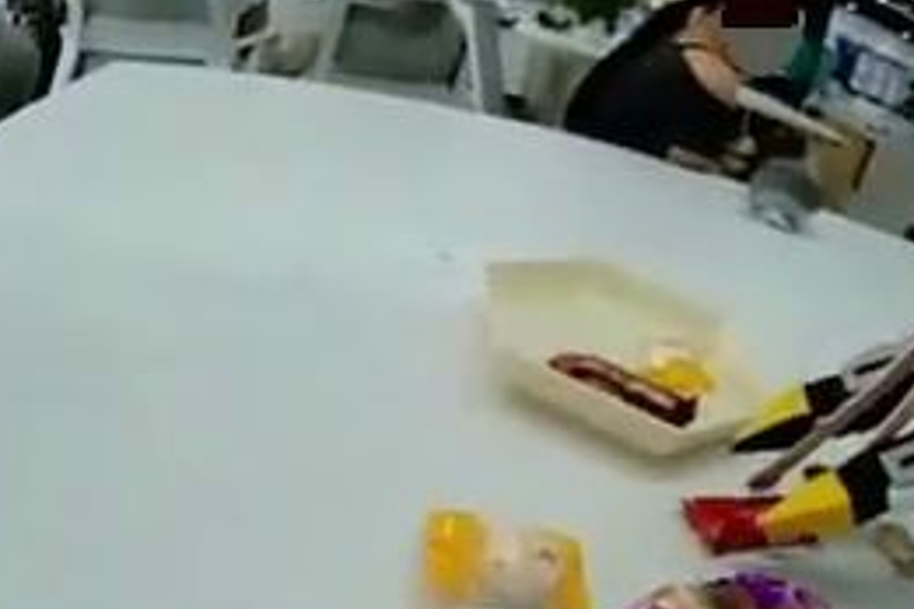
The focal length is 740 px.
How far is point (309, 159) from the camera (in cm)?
71.8
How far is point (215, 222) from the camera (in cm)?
54.2
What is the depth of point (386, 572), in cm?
30.0
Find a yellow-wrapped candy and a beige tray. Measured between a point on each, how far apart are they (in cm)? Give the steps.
Yellow-wrapped candy: at (481, 565), depth: about 29.5 cm
Beige tray: at (551, 306), depth: about 53.3 cm
Offset in the image plane: about 14.3 cm
Depth offset = 53.3 - 29.5 = 23.8 cm
Distance = sqrt(offset in the image plane^2 + depth offset^2) = sqrt(14.3^2 + 23.8^2) = 27.8 cm
